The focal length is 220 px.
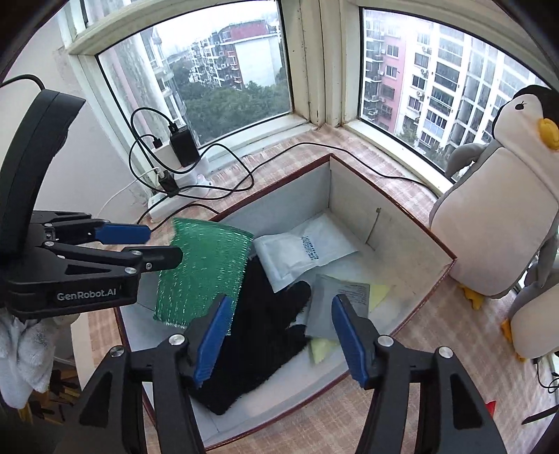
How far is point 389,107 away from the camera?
34.7cm

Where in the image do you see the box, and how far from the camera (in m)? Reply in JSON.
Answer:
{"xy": [412, 224], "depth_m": 0.186}

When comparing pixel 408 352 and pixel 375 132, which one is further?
pixel 375 132

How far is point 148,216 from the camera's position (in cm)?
36.8

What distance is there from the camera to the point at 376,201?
21.9cm

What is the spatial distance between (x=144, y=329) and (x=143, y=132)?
1.053ft

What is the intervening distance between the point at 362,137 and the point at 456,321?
1.335 ft

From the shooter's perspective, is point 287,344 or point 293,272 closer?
point 287,344

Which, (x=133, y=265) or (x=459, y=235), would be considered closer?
(x=133, y=265)

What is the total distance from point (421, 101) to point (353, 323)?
41.6 centimetres

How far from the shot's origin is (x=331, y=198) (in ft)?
0.97

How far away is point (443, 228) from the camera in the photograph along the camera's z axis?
0.23 meters

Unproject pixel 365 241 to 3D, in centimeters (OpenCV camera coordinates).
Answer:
(11.6, -0.2, 27.9)

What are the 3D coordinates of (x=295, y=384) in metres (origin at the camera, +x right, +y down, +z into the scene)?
(0.017, 0.158, 0.202)

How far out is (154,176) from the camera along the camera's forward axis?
0.34 meters

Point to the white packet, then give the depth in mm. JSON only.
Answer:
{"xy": [304, 250], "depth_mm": 267}

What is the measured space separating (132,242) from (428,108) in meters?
0.49

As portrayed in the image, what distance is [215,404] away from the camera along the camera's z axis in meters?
0.18

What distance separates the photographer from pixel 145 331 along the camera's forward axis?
197 mm

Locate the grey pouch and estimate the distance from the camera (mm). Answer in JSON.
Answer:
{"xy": [322, 311], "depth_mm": 229}
